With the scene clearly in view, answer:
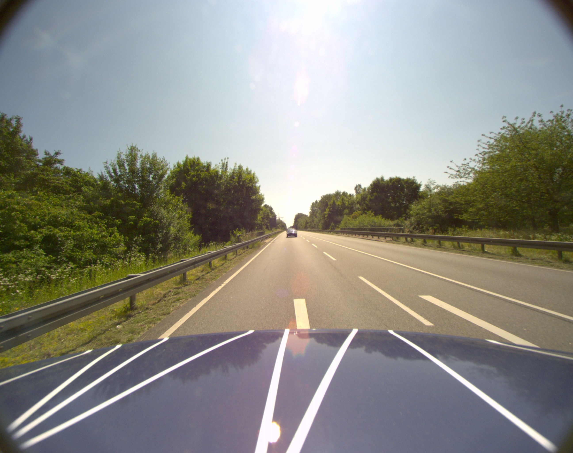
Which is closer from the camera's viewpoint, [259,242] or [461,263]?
[461,263]

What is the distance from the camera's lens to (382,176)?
45.8m

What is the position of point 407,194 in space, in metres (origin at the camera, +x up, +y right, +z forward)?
(7.42, 25.88, 43.28)

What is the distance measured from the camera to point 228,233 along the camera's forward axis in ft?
103

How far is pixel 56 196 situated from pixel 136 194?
598 cm

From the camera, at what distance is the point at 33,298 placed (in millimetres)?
4604

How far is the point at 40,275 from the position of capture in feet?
16.9

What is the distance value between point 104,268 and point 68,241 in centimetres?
134

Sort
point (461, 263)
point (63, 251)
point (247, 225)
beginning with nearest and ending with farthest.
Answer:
point (63, 251) → point (461, 263) → point (247, 225)

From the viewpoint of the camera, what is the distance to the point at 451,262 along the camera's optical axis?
8.11m

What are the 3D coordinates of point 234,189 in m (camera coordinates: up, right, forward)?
(6.46, -8.63, 32.82)

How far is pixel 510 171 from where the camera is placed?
45.3ft

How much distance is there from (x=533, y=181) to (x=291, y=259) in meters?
15.6

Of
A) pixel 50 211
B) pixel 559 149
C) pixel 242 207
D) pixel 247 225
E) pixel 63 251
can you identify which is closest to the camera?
pixel 63 251

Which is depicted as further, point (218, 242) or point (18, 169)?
point (218, 242)

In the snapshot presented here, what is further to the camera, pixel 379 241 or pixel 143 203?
pixel 379 241

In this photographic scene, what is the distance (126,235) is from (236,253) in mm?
5193

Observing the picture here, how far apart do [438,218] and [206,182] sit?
3497 centimetres

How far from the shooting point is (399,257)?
9.77 meters

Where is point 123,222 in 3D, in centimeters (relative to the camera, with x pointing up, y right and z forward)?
(26, -676, 830)

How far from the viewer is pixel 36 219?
568 centimetres

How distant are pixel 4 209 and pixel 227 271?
5934 millimetres

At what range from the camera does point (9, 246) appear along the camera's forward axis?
16.9 feet
